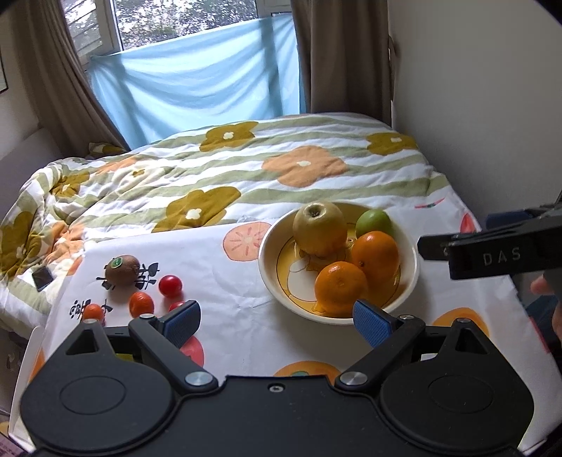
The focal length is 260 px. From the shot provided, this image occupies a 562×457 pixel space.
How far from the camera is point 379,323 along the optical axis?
0.110 metres

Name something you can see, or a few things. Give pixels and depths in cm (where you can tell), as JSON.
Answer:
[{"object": "phone", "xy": [43, 277]}, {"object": "green apple", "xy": [374, 221], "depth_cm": 32.0}, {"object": "cream bowl", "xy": [265, 260], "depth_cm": 32.5}, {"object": "yellow apple", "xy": [319, 229], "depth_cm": 31.7}, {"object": "flowered quilt", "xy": [245, 168], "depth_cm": 91.8}, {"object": "kiwi", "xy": [122, 268], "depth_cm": 34.0}]

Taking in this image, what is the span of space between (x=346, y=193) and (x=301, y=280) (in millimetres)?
508

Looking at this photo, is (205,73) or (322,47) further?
(205,73)

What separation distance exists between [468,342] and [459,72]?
1.080 meters

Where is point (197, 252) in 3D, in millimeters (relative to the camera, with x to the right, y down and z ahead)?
(-121, 13, 393)

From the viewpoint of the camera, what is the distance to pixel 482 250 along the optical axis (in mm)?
101

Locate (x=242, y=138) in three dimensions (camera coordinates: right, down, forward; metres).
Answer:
(-0.152, -0.477, 1.113)

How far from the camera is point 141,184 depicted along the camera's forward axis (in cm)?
96.9

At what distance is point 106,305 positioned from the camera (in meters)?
0.334

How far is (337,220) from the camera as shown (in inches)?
12.57

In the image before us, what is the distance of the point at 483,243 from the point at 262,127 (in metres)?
1.200

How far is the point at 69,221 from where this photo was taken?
87.8 centimetres

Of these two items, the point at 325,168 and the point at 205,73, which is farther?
the point at 205,73

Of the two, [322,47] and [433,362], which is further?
[322,47]

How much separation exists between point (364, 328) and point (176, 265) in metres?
0.321

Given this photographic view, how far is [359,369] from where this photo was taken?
0.066m

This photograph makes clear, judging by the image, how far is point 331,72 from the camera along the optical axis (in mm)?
1189
